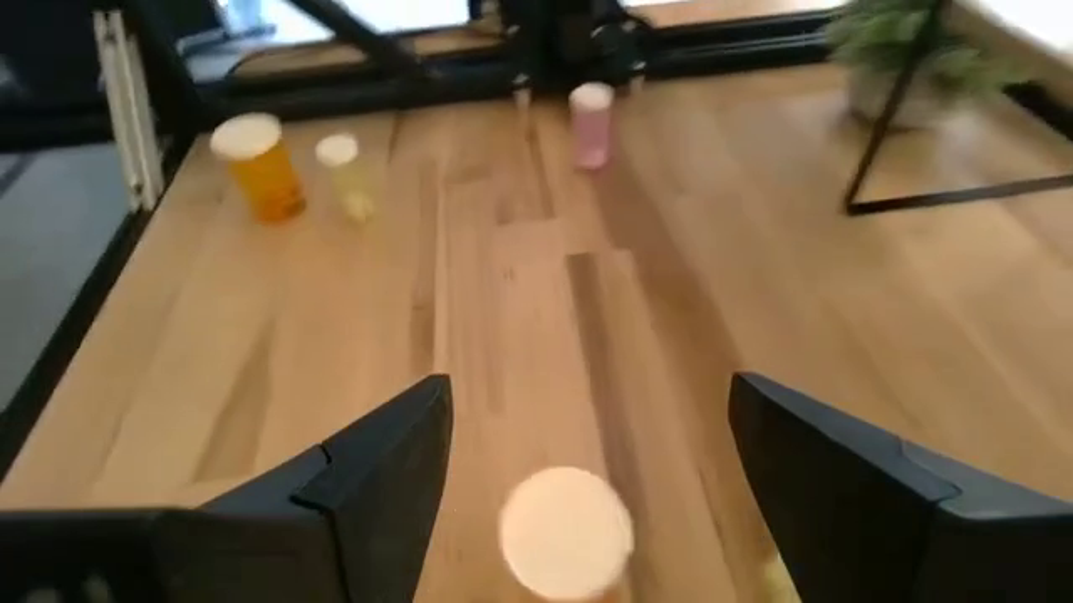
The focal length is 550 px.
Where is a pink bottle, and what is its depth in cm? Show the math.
Location: (594, 94)
Edges: (591, 82), (591, 168)
Apparent size = 168 - 82 = 86 px
Real size ~ 6.3 cm
Distance from the camera = focal length * real size / apparent size = 550 * 6.3 / 86 = 40.3 cm
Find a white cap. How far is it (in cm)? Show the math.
Location: (564, 516)
Edges: (500, 534), (632, 534)
Apparent size = 632 - 500 = 132 px
Real size ~ 4.6 cm
Distance from the camera = focal length * real size / apparent size = 550 * 4.6 / 132 = 19.2 cm
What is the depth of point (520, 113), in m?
0.492
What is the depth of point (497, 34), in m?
0.583
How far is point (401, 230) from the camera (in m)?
0.396
